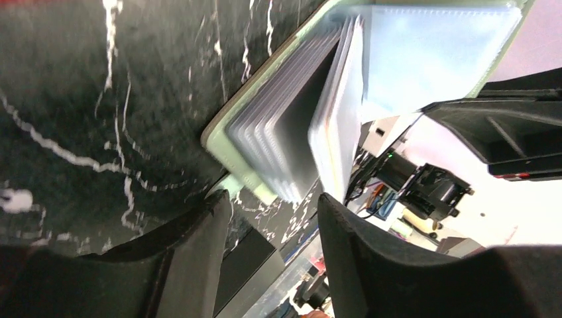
What's the camera's distance to the point at (372, 134)? No need to be exact. -> ~343 millimetres
distance camera the point at (310, 140)
No need to be exact. -> ~108 millimetres
Which is nearest the camera out of the point at (46, 230) and the point at (299, 58)? -> The point at (46, 230)
The point at (527, 119) and the point at (335, 63): which is further from the camera? -> The point at (527, 119)
Could you check if the point at (298, 23) is closer to the camera than 80 millimetres? -> No
I'd like to know the distance between the point at (527, 119) and the point at (299, 58). No need to be exact. -> ~146 millimetres
